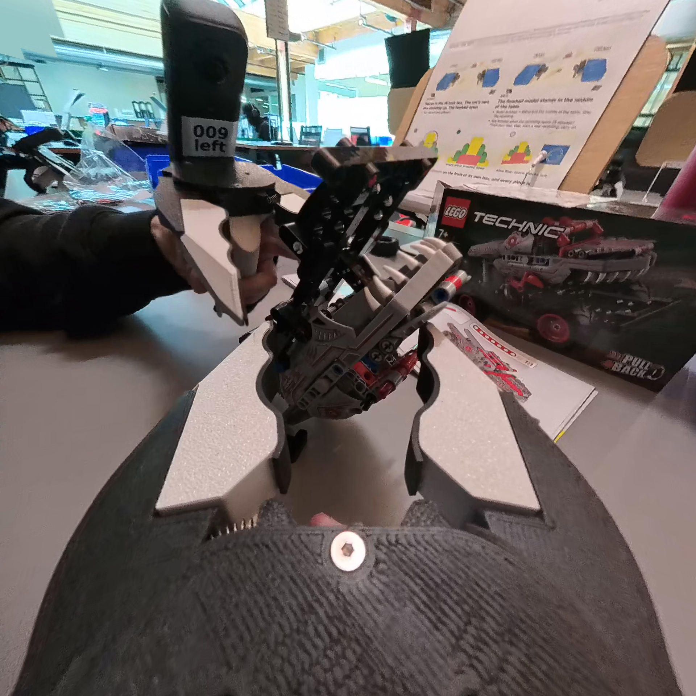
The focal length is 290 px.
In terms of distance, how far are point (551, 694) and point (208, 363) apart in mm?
291

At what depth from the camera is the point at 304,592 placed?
0.045 meters

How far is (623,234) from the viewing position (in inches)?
9.76

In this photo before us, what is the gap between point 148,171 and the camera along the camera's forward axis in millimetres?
822

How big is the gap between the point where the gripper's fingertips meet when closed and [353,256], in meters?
0.035

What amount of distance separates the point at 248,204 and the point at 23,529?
0.777 ft

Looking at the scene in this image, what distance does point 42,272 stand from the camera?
10.68 inches

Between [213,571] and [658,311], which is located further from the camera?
[658,311]

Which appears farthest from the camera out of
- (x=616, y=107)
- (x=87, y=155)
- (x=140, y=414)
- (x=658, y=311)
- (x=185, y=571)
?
(x=87, y=155)

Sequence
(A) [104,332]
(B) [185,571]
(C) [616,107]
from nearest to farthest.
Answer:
(B) [185,571]
(A) [104,332]
(C) [616,107]

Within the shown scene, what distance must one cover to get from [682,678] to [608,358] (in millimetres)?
240

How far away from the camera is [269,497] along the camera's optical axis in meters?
0.073

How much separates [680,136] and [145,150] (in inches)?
84.42

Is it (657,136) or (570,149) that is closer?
(570,149)

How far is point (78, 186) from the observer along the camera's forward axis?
0.808m

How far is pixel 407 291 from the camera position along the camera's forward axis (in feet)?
0.372

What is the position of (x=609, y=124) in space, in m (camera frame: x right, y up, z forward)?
(0.304, 0.261, 0.340)

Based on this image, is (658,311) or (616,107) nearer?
(658,311)

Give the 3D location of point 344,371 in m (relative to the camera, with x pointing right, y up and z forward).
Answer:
(-0.002, -0.012, 0.145)

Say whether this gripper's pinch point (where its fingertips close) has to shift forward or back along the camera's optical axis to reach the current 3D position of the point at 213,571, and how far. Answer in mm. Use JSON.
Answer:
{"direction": "back", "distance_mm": 106}

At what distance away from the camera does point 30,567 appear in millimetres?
146

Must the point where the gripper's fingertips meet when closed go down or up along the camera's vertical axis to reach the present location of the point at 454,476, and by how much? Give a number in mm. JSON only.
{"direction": "down", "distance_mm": 43}

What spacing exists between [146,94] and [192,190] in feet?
20.870

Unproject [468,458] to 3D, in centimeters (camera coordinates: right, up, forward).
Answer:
(2.9, -2.6, 6.9)

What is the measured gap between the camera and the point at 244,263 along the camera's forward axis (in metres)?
0.225

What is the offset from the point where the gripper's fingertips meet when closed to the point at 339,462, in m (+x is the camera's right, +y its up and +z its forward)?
(-0.006, -0.093, 0.049)
